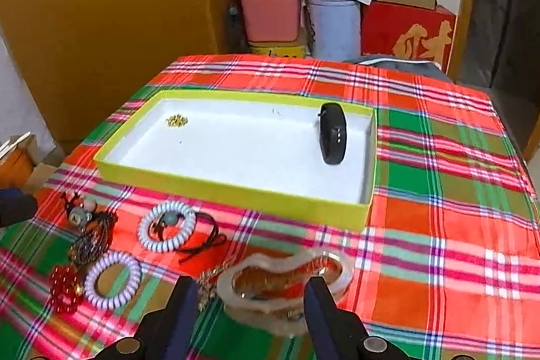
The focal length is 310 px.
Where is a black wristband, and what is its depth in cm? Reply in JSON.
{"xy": [332, 135], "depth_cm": 27.5}
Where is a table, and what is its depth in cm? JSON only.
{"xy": [454, 222], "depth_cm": 24.5}
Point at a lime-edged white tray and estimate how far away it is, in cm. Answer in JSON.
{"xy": [230, 193], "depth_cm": 26.8}
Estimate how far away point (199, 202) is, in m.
0.293
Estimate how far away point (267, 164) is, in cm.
31.8
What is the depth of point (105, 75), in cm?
90.7
